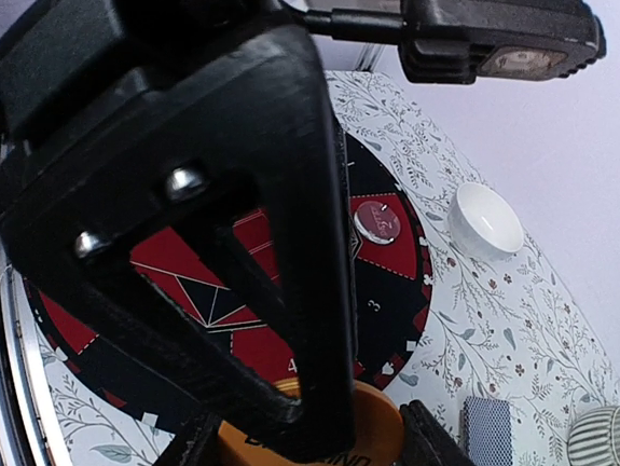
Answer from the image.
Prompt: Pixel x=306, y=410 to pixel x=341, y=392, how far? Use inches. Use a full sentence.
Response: distance from pixel x=306, y=410 to pixel x=341, y=392 is roughly 0.3 inches

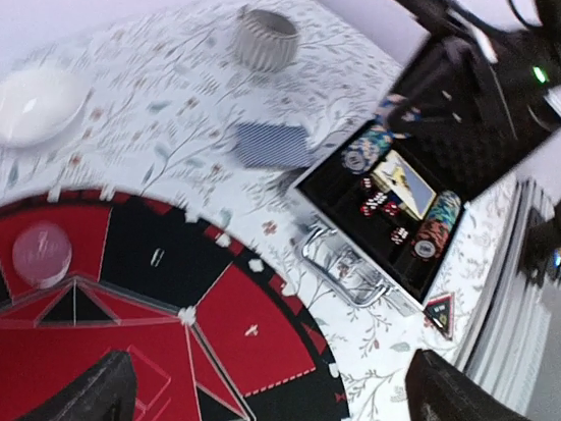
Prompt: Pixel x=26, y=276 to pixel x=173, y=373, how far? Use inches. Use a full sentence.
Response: distance from pixel x=26, y=276 to pixel x=173, y=373 is roughly 6.4 inches

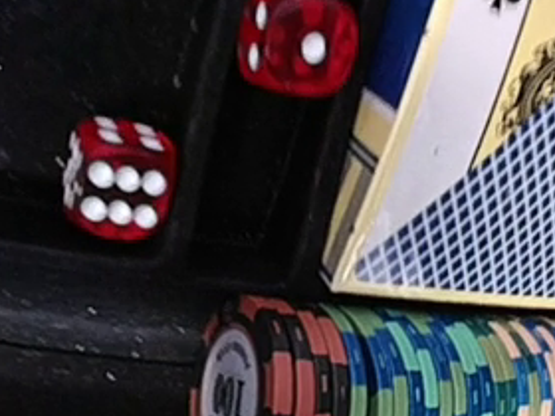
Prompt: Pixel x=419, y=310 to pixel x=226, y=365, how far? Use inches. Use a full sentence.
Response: distance from pixel x=419, y=310 to pixel x=226, y=365 is roughly 1.6 inches

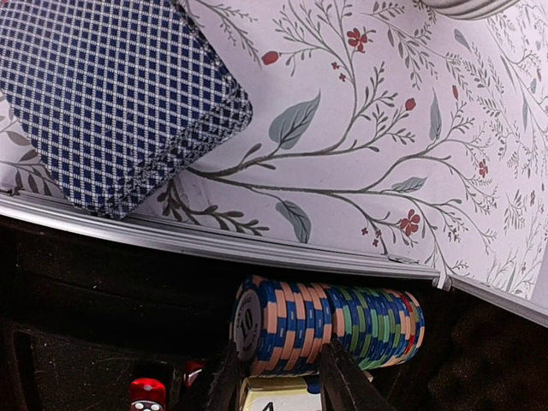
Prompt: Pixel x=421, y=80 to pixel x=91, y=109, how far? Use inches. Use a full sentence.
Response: distance from pixel x=421, y=80 to pixel x=91, y=109 is roughly 6.6 inches

